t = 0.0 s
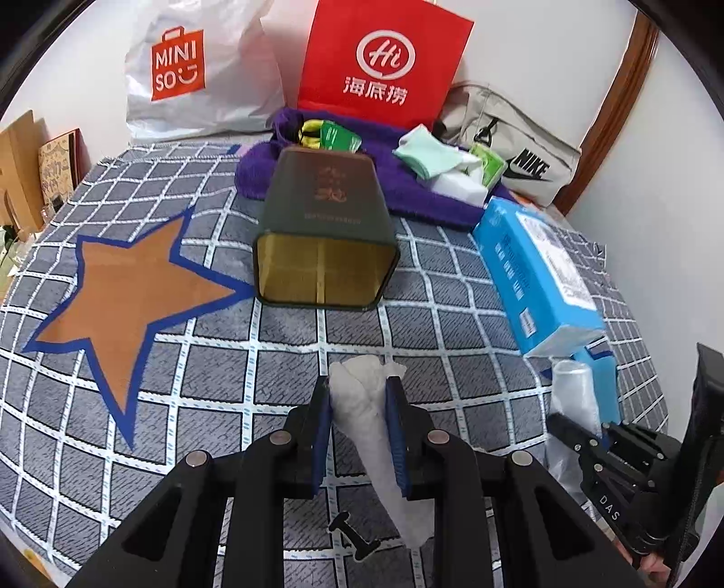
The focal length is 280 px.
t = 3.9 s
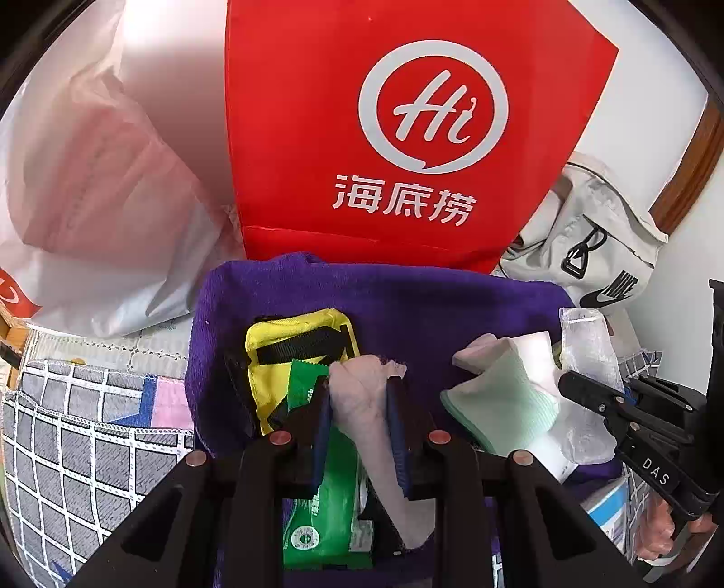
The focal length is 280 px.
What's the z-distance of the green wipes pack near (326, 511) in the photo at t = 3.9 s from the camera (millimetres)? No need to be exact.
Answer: 119 mm.
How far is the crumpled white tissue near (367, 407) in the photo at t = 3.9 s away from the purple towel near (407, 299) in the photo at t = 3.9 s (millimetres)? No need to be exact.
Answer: 122 mm.
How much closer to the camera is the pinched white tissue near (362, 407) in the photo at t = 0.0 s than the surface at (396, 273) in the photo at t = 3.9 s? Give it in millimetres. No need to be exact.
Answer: 90 mm.
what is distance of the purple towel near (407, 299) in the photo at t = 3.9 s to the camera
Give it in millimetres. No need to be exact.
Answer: 221 mm.
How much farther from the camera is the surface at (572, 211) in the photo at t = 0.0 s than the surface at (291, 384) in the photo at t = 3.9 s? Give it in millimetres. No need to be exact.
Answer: 448 mm.
